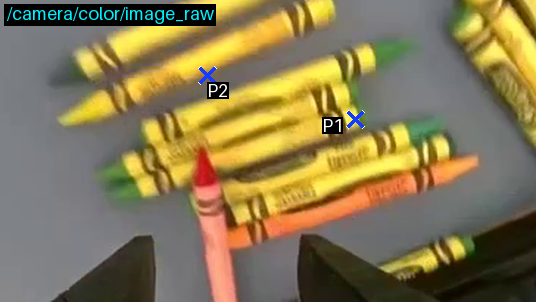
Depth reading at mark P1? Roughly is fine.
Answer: 169 millimeters
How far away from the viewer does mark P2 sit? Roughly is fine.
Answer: 159 millimeters
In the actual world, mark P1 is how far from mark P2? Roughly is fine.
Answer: 52 millimeters
